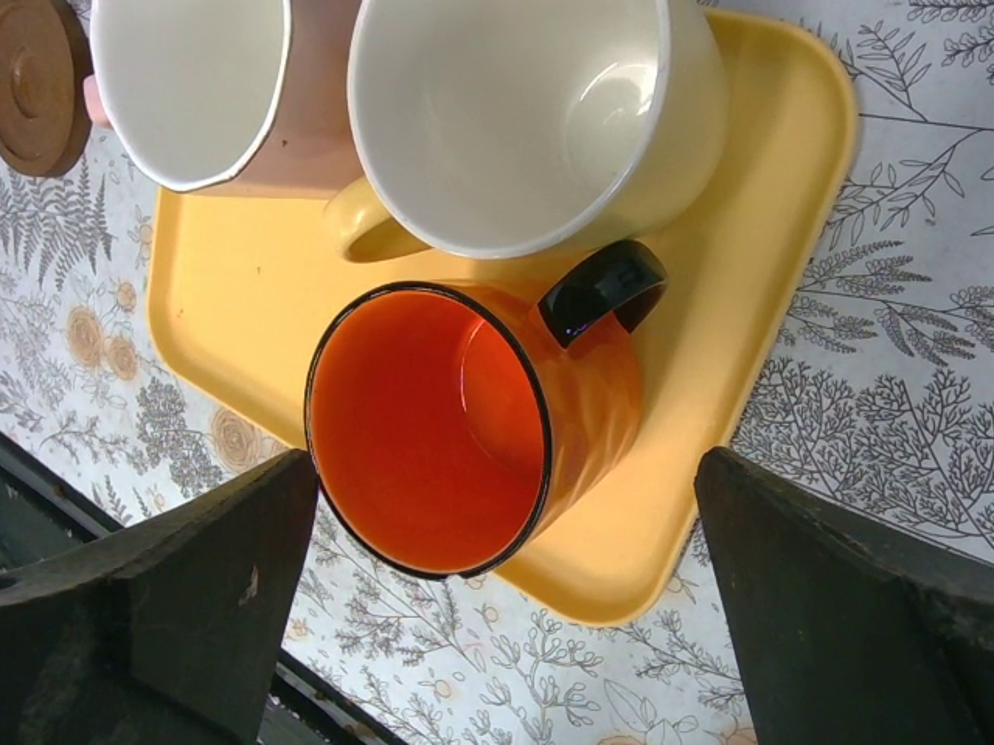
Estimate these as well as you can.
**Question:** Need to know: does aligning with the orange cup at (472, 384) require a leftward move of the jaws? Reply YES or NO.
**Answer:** YES

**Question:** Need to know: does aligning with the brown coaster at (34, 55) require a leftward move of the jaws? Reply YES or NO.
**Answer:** YES

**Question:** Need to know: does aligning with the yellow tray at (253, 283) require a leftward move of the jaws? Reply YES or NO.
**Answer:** YES

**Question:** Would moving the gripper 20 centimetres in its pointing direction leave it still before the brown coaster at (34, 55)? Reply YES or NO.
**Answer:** YES

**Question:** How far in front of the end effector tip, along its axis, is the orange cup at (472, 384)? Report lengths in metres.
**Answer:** Approx. 0.093 metres.

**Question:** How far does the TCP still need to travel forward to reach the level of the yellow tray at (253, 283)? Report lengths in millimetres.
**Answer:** Approximately 172 millimetres.

